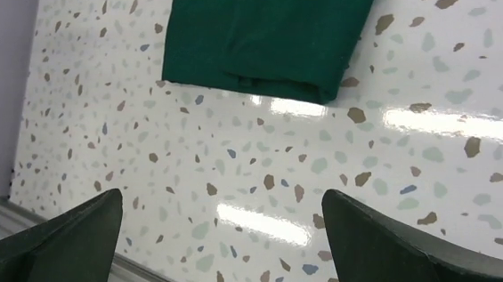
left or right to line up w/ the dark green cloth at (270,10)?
Right.
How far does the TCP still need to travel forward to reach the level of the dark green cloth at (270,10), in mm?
310 millimeters.
